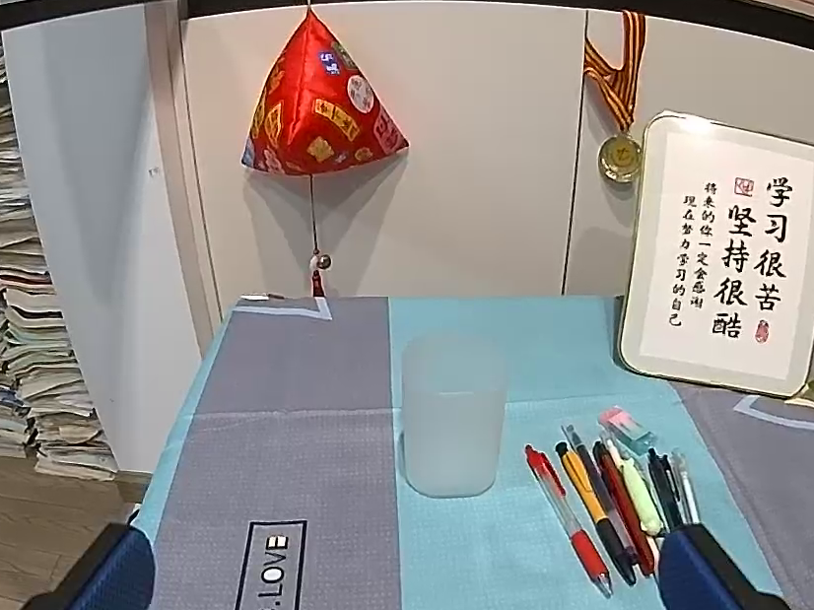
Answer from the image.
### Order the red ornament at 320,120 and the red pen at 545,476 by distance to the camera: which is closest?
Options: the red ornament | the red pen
the red pen

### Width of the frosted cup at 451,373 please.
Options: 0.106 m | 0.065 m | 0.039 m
0.065 m

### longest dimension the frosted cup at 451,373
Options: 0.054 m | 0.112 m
0.112 m

